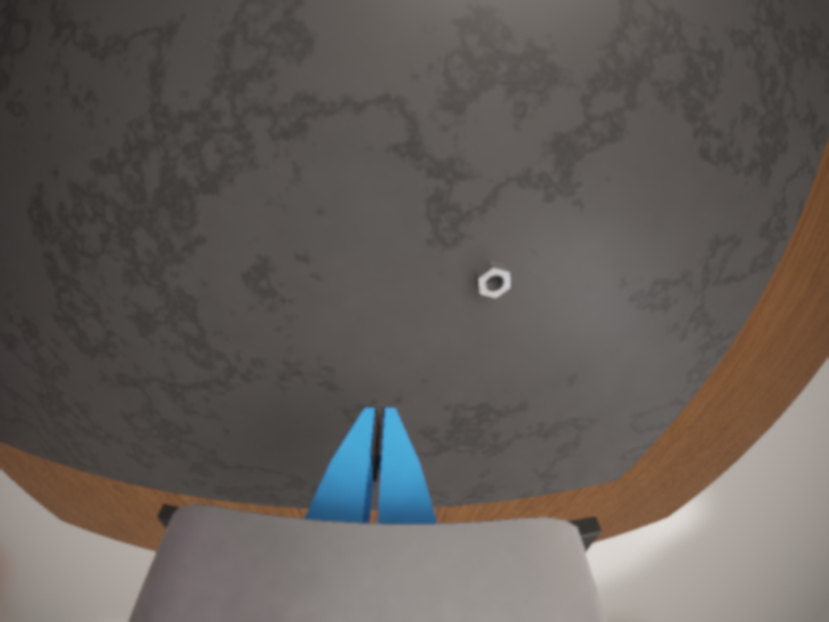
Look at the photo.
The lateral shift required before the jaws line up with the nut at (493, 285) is 2.2 inches to the right.
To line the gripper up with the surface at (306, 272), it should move 1.6 inches to the left and 1.3 inches up.
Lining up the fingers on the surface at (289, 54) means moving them 1.4 inches to the left and 5.3 inches up.
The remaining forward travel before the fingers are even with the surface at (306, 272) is 2.7 inches.
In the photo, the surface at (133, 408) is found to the left of the gripper.
